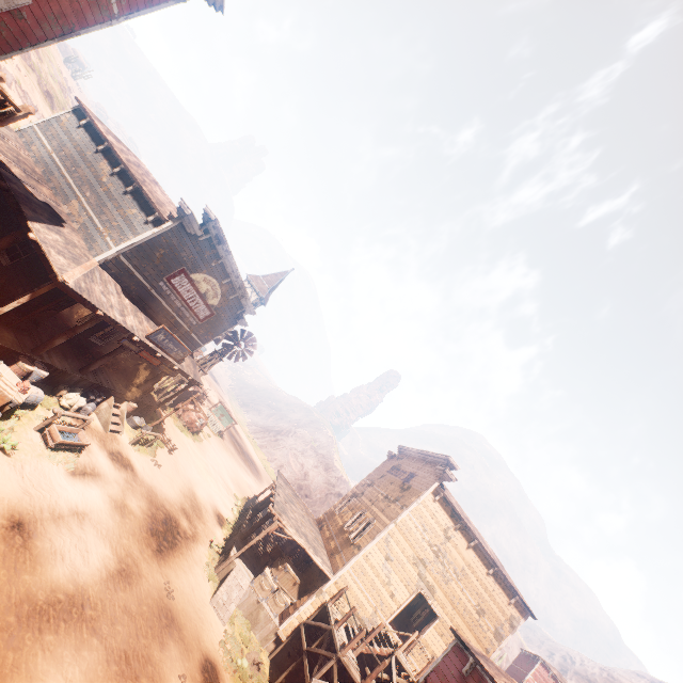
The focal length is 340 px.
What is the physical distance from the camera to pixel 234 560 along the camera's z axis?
53.1 feet

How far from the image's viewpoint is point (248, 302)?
2073cm

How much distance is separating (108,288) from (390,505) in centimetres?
1769

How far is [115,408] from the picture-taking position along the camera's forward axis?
53.3 feet

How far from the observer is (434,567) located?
17516 millimetres

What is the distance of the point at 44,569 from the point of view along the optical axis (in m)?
8.17

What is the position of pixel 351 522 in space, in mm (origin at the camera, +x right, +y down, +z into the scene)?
(636, 11355, 21438)

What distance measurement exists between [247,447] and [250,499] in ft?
74.6

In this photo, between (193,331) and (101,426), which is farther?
(193,331)

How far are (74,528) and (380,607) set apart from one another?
553 inches

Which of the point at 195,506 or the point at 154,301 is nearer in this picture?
the point at 154,301

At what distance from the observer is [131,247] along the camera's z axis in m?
12.9

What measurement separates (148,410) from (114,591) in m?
11.7

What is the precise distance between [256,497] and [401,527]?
1605 cm

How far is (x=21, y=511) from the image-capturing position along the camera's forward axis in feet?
28.3

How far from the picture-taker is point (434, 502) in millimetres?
18250

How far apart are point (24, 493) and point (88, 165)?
12440 millimetres

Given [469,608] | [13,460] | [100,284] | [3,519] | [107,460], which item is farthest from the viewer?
[469,608]

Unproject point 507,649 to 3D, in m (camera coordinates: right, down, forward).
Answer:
(29.63, 54.97, 60.97)

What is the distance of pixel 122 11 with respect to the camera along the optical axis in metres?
9.32

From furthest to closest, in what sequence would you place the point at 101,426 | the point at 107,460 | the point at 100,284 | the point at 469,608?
the point at 469,608 > the point at 101,426 > the point at 107,460 > the point at 100,284

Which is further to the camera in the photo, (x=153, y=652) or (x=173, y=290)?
(x=173, y=290)

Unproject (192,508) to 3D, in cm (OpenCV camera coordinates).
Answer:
(-801, 899, 1838)
